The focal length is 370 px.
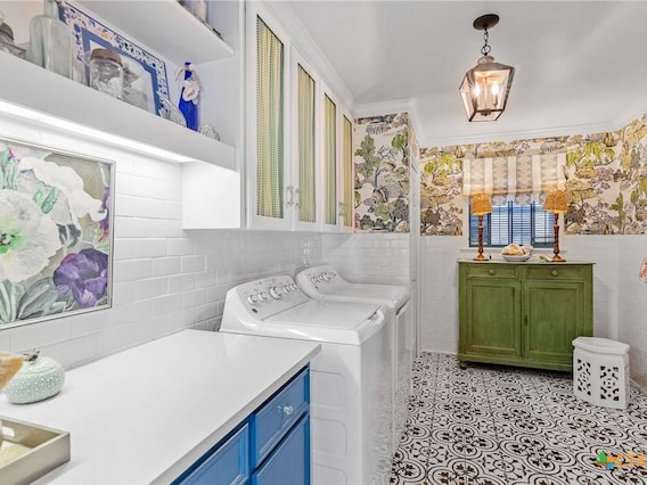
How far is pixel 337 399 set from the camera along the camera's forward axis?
145 centimetres

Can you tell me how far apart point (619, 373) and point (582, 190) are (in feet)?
5.99

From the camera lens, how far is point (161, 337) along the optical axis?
4.93 feet

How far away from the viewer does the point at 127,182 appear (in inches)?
53.4

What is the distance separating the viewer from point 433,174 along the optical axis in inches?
164

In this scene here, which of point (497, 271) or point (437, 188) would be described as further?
point (437, 188)

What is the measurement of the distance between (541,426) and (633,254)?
6.16ft

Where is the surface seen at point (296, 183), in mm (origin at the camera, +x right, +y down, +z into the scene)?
(-141, -311, 1985)

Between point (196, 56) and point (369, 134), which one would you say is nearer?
point (196, 56)

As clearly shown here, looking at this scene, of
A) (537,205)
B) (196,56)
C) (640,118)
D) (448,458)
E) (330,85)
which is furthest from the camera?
(537,205)

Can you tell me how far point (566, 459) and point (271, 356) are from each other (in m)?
2.01

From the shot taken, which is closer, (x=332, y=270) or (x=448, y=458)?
(x=448, y=458)

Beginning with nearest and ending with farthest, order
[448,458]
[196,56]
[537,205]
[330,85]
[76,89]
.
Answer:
[76,89], [196,56], [448,458], [330,85], [537,205]

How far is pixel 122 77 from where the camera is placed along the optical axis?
3.97 ft

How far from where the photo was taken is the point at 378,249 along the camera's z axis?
3.17m

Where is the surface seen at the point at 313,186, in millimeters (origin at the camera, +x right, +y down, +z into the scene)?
(-58, -340, 2259)

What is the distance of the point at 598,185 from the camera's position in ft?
12.0

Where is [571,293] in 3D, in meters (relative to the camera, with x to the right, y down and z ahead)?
(2.16, 0.44, 3.24)

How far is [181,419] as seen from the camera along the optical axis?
2.65 ft

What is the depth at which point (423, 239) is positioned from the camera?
4147 millimetres

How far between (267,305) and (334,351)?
1.61 ft

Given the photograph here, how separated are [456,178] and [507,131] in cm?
68

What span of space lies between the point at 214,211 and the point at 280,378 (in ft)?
2.50
